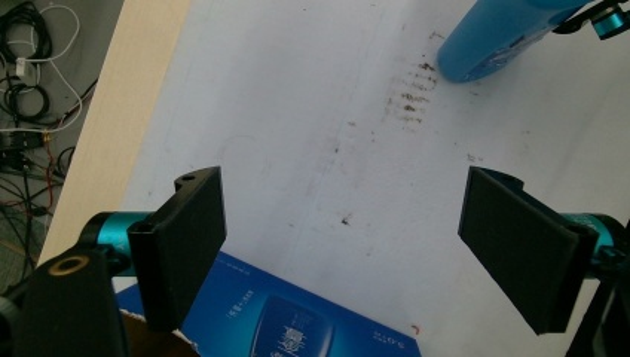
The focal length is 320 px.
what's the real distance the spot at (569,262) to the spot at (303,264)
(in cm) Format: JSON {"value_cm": 30.3}
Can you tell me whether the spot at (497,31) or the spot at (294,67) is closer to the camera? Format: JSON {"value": "spot at (497,31)"}
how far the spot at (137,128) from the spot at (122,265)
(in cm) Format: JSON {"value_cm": 36.4}
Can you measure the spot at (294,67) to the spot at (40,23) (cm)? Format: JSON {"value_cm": 134.8}
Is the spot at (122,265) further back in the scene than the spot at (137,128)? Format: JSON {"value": false}
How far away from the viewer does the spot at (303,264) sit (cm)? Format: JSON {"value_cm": 35.2}
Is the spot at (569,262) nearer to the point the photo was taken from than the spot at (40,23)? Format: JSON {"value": true}
